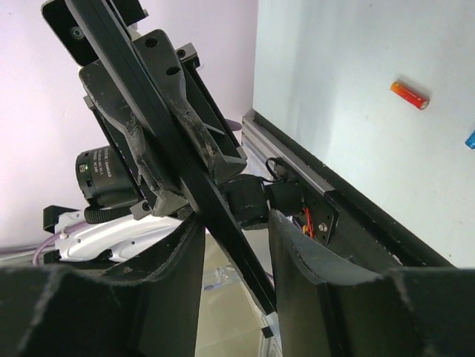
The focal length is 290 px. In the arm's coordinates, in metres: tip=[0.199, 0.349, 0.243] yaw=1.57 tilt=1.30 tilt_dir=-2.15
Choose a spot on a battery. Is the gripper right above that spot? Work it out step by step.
Battery: pixel (401, 89)
Where the gripper would land: right of the image
Gap right in the image ≈ -0.113 m
Gap up in the image ≈ 0.056 m
Image right, in the arm's axes = (cos(yaw), sin(yaw)) = (cos(1.57), sin(1.57)) = (0.001, 1.000)
Image up, in the arm's axes = (-sin(yaw), cos(yaw)) = (-1.000, 0.001)
Move = gap right · image right + gap up · image up = -0.113 · (0.001, 1.000) + 0.056 · (-1.000, 0.001) = (-0.056, -0.113) m
Goal = tip + move = (0.199, 0.349) + (-0.056, -0.113) = (0.143, 0.236) m
Length of the move = √((-0.056)² + (-0.113)²) = 0.126 m
Lined up (within 0.02 m)? 0.126 ≥ 0.02, so no
